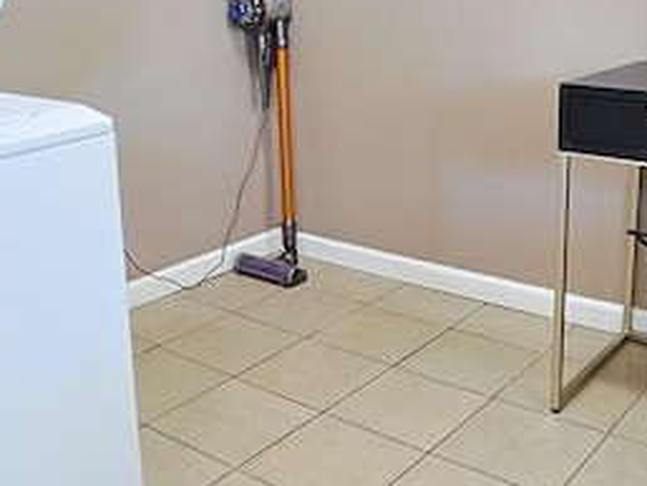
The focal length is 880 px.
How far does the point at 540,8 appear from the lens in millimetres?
2479

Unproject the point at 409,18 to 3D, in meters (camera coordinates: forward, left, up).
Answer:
(2.77, -0.28, 0.73)

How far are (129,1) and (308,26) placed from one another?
2.20ft

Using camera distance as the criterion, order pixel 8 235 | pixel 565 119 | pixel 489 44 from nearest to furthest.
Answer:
pixel 8 235, pixel 565 119, pixel 489 44

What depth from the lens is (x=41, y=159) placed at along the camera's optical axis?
1.42 m

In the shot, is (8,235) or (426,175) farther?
(426,175)

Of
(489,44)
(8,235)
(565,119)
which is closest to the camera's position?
(8,235)

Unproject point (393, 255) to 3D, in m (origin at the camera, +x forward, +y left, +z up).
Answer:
(3.08, -0.25, -0.03)

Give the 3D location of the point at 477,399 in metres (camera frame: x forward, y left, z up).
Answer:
(2.33, -0.39, -0.39)

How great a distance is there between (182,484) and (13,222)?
2.79 feet

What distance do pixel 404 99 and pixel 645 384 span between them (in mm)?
1140

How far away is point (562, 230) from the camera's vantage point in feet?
6.77

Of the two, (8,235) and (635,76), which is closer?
(8,235)

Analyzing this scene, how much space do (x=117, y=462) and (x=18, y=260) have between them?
0.45 m

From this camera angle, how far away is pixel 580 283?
2.67m

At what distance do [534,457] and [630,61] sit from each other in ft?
3.53

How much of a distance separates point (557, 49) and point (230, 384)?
1312mm

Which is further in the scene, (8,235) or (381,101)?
(381,101)

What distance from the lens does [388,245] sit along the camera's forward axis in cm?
309

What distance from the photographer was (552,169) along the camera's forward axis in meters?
2.61

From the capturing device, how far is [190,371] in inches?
98.9

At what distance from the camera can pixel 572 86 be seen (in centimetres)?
198

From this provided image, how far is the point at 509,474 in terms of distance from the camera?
2018mm
